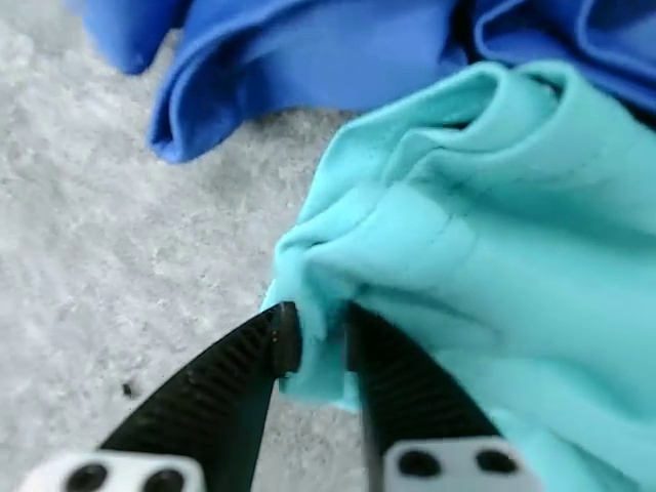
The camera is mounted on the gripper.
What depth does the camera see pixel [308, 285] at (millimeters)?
approximately 122 mm

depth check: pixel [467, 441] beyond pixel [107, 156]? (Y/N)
N

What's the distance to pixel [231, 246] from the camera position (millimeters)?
approximately 130 mm

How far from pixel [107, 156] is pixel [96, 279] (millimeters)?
approximately 37 mm

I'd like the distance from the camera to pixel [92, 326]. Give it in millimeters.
approximately 141 mm

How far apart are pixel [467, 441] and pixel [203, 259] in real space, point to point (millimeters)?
approximately 83 mm

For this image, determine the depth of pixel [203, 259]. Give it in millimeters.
approximately 132 mm

